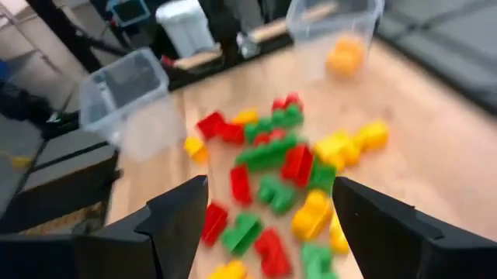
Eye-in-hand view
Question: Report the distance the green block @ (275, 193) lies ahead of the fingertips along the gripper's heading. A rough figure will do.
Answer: 25 cm

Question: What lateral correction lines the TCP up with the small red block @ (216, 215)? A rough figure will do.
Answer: 6 cm left

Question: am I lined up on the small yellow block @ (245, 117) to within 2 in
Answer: No

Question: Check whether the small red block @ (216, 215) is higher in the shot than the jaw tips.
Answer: No

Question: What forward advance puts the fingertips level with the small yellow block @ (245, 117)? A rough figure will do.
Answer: 43 cm

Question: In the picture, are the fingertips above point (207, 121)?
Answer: No

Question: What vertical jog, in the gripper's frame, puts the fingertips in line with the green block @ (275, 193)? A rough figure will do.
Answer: 17 cm down

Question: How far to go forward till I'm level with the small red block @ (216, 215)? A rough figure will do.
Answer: 24 cm

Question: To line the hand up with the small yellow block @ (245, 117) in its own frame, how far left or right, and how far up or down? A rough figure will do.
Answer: 2 cm left; 9 cm down

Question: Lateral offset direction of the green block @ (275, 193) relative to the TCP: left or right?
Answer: Right

